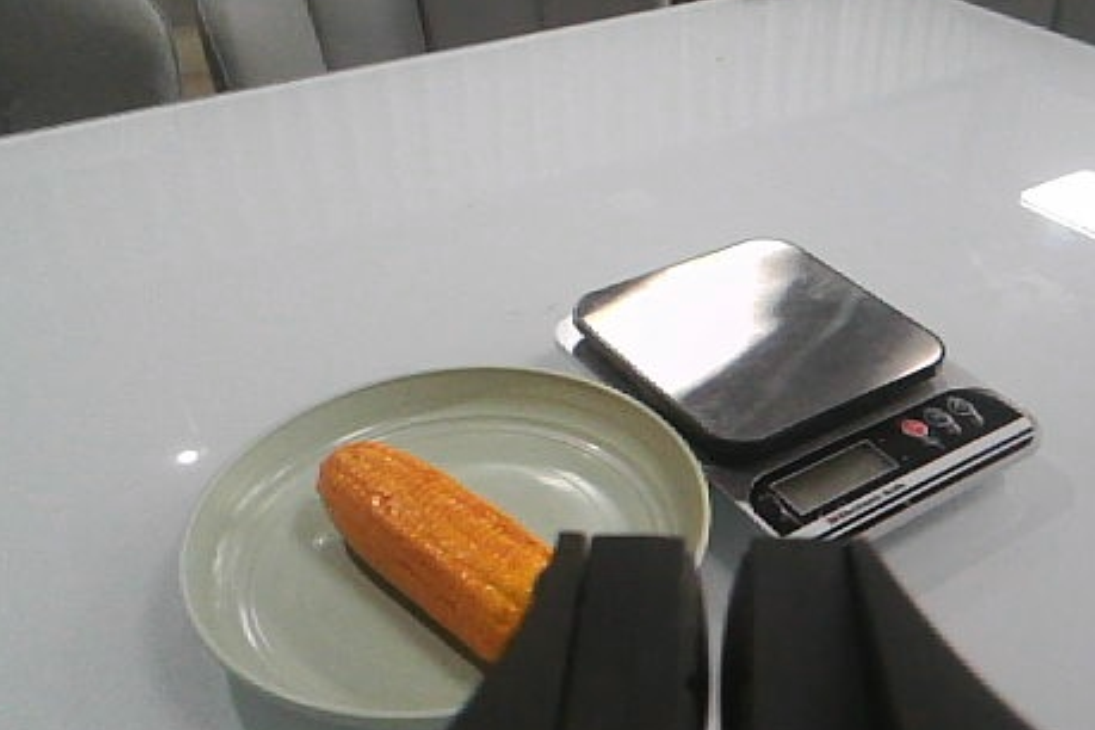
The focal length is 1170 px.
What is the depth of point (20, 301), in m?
0.630
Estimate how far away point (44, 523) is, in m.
0.485
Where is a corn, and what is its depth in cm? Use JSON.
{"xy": [437, 540], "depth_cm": 41.7}
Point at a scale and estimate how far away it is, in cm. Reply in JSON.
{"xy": [824, 411], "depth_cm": 50.0}
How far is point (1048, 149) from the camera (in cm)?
83.2
